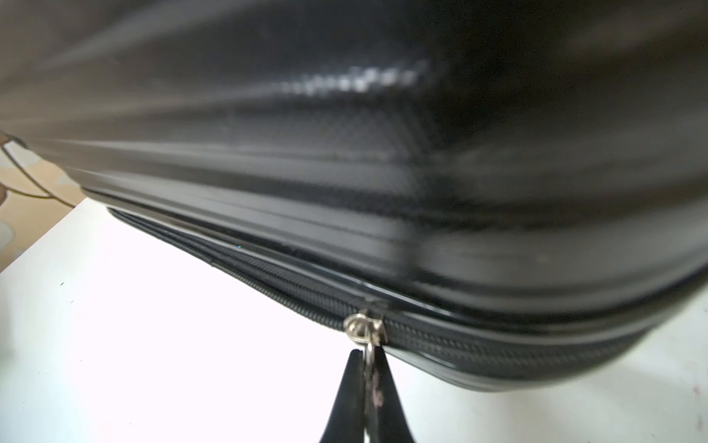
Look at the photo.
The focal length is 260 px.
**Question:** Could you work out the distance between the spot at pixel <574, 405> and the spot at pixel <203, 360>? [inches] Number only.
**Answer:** 10.1

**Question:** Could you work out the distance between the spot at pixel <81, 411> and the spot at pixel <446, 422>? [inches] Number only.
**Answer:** 12.2

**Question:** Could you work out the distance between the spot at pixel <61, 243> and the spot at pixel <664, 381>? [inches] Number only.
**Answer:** 27.1

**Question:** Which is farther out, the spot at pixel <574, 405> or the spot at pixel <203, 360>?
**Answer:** spot at pixel <203, 360>

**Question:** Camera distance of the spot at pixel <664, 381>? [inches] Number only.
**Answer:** 5.0

